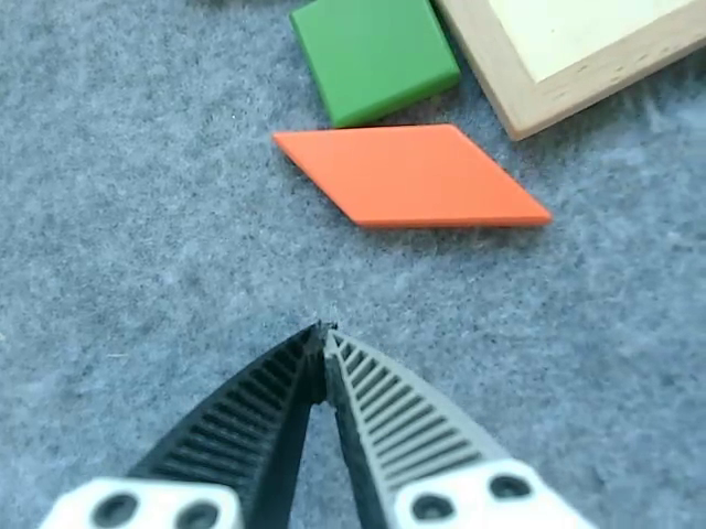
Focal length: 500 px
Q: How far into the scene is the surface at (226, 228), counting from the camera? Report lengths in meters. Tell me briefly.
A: The surface at (226, 228) sits 0.144 m from the camera.
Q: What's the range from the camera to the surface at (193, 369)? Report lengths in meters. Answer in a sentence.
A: Along the camera's viewing axis, the surface at (193, 369) is 0.143 m out.
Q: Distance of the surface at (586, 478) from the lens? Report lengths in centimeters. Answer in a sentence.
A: The range from the camera to the surface at (586, 478) is 12.1 cm.
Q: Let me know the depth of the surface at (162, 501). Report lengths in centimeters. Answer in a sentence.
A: From the lens, the surface at (162, 501) is about 7.3 cm away.
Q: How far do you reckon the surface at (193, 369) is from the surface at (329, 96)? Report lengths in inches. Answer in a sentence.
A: In the real scene, the surface at (193, 369) and the surface at (329, 96) are separated by 3.3 in, point to point.
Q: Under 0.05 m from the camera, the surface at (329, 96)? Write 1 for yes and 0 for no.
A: 0
